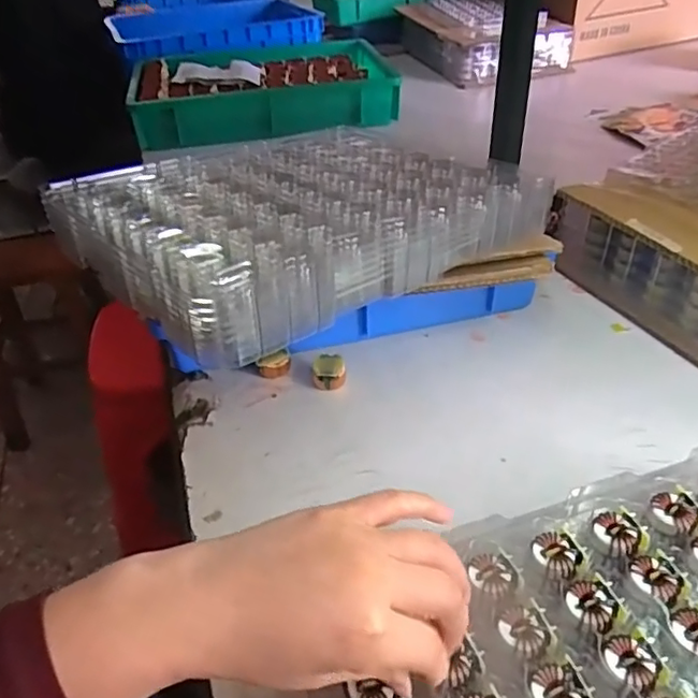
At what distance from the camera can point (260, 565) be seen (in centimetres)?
24.4

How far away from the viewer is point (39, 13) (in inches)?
49.99

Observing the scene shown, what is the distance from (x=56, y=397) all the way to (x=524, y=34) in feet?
5.17

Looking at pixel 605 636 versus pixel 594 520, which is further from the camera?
pixel 594 520

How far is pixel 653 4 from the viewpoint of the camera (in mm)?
1263

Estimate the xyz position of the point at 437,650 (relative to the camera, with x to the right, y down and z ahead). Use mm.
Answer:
(36, 124, 256)

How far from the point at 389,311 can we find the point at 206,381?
175mm

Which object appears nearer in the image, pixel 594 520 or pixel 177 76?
pixel 594 520

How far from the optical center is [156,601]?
23.5 cm

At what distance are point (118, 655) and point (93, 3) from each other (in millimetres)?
1595

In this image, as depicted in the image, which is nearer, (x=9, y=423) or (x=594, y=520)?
(x=594, y=520)

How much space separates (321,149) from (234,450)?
0.29m

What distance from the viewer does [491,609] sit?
0.32 meters

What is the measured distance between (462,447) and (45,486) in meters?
1.28

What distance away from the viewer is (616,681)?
294mm

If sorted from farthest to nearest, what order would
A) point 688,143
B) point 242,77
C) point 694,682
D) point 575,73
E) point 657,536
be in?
point 575,73 → point 242,77 → point 688,143 → point 657,536 → point 694,682

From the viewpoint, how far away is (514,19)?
586 mm

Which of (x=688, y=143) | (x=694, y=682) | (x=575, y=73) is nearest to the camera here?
(x=694, y=682)

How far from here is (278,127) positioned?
100.7cm

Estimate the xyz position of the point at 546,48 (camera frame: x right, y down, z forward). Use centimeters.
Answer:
(38.4, -58.6, 121.3)

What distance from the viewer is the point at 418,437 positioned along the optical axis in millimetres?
489

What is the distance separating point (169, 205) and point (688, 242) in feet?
1.39

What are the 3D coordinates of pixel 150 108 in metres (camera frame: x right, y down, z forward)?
(-0.304, -0.369, 0.955)
